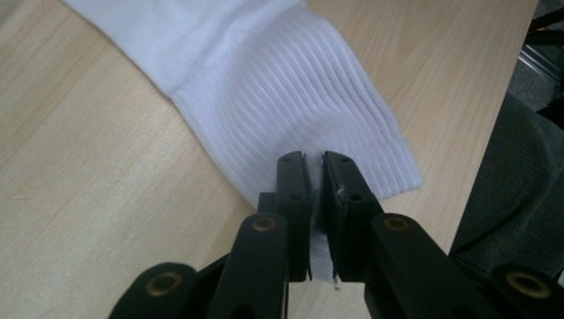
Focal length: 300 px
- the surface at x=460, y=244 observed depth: 25.7 cm
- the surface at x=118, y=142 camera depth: 12.3 cm
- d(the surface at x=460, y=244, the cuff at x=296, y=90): 21.9 cm
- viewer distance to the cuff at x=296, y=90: 13.6 cm
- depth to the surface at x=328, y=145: 13.1 cm
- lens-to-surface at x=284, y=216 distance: 7.8 cm
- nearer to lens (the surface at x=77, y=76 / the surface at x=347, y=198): the surface at x=347, y=198
